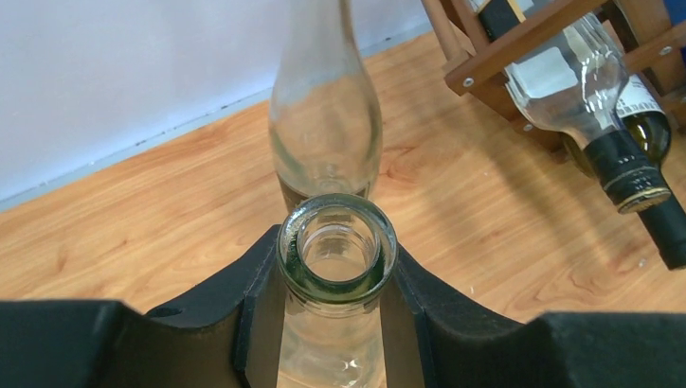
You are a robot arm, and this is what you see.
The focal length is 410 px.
Q: How far is the spot at pixel (474,293) from me, looking through this camera?
A: The camera is 37 centimetres from the spot at pixel (474,293).
Q: Would the spot at pixel (27,256) be more than 73 centimetres from the camera in this shot? Write 1 for yes and 0 for no.
A: 0
Q: Tell me the distance from the viewpoint to the spot at pixel (78,183).
A: The depth is 43 centimetres.
Q: Which of the spot at pixel (471,323) and the spot at pixel (371,231) is at the greater distance from the camera?
A: The spot at pixel (371,231) is more distant.
Q: Depth estimate for the spot at pixel (188,260), please.
A: Its depth is about 39 centimetres.
